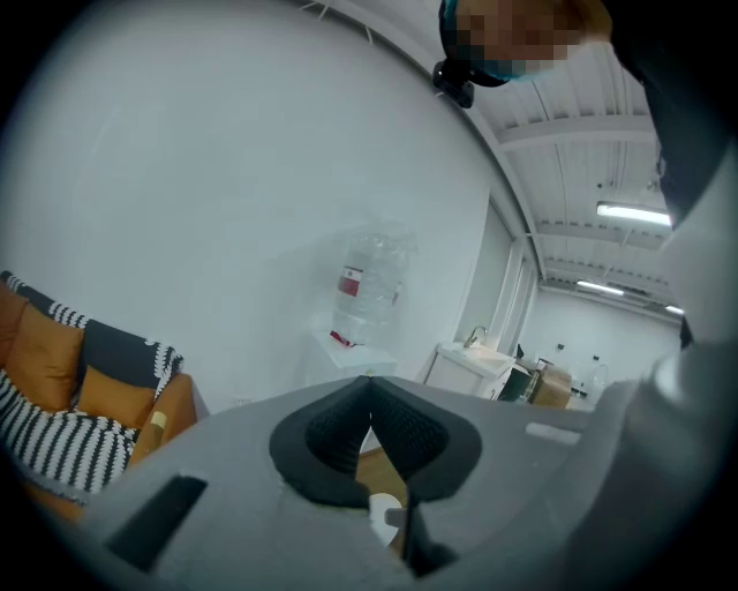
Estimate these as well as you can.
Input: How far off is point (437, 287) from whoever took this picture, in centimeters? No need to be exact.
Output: About 121 cm
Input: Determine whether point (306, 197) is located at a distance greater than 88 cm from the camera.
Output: Nope
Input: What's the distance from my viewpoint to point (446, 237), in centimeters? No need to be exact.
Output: About 117 cm
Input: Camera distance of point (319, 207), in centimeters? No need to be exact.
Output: About 70 cm
